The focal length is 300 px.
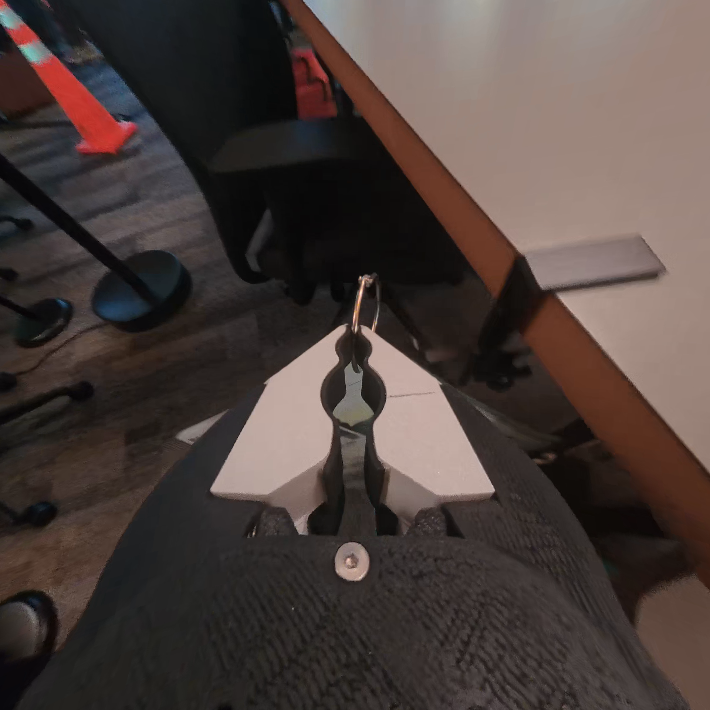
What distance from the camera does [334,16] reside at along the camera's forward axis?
0.885 feet

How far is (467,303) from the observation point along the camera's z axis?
104.3 cm

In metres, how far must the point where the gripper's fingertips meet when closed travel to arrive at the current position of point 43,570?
1.285

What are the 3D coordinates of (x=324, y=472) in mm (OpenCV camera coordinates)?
(-7, 28, 70)

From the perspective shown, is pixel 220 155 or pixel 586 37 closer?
pixel 586 37

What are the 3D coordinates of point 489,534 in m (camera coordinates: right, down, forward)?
(0.026, 0.035, 0.057)

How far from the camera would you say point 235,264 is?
0.639 m

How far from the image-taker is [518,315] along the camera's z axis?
13.1 cm

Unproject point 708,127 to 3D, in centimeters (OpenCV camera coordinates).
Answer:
(16.8, -10.8, 14.2)

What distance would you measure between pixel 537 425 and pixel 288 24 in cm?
335.9

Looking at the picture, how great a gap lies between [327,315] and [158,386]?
65.6 centimetres

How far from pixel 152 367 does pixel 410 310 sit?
97.2 cm

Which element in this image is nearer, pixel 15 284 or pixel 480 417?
pixel 480 417

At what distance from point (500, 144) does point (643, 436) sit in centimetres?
15.1

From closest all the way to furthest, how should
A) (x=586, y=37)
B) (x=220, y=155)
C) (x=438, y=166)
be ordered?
1. (x=438, y=166)
2. (x=586, y=37)
3. (x=220, y=155)

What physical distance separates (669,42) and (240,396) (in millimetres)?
1056

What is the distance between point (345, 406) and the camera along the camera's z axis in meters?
0.321

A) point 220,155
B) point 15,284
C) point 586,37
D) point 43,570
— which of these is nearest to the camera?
point 586,37

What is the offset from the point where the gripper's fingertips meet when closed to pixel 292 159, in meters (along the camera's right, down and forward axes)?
(-0.070, -0.204, 0.179)

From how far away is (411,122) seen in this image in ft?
0.582

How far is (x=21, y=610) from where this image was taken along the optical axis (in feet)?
2.536

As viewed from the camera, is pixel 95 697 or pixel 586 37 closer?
pixel 95 697

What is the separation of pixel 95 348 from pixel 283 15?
113.51 inches

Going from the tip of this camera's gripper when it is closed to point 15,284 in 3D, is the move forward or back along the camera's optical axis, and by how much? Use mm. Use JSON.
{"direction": "forward", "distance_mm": 1288}

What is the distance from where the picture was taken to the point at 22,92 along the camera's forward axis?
92.29 inches

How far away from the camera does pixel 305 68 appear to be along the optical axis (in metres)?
1.581

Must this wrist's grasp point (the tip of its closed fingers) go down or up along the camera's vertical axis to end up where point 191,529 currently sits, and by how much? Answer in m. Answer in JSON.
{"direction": "down", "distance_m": 0.048}
